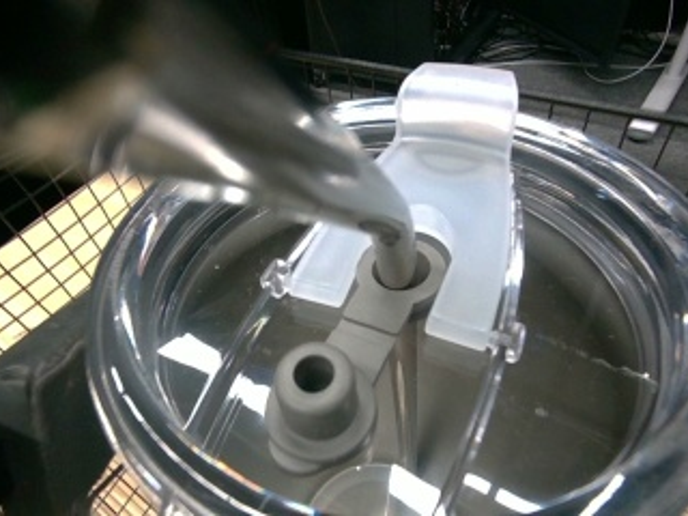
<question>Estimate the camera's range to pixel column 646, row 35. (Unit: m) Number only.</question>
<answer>1.633</answer>
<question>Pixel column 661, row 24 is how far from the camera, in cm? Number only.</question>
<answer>158.3</answer>
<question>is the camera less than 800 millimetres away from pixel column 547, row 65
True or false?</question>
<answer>False.</answer>
